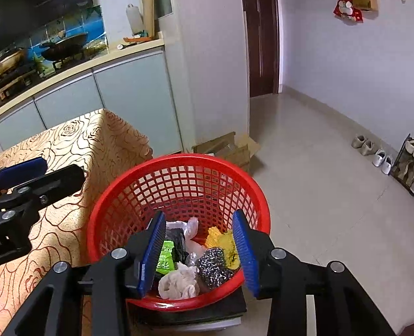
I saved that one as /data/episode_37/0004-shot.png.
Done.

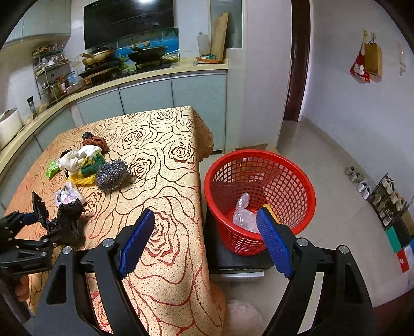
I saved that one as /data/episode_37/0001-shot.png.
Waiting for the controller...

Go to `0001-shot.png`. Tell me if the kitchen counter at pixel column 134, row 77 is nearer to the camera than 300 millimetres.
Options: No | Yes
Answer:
No
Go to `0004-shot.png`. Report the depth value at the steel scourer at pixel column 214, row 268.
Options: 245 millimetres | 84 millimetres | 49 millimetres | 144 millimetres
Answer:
245 millimetres
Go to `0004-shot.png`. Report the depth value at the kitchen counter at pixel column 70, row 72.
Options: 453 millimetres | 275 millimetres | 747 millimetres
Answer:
747 millimetres
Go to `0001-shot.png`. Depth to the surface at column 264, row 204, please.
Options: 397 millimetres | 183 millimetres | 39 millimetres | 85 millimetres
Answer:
397 millimetres
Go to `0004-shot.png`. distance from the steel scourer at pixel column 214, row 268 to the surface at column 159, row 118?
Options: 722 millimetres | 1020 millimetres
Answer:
1020 millimetres
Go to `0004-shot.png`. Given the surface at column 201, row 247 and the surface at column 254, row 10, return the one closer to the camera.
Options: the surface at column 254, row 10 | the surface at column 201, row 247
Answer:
the surface at column 201, row 247
